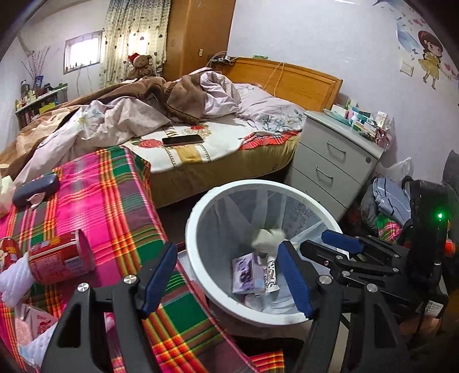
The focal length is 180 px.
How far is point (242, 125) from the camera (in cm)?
88.6
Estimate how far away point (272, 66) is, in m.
1.088
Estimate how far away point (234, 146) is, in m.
0.670
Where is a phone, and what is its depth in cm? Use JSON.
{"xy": [190, 139], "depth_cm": 66.9}
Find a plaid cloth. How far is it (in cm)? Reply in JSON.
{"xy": [102, 198], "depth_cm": 23.6}
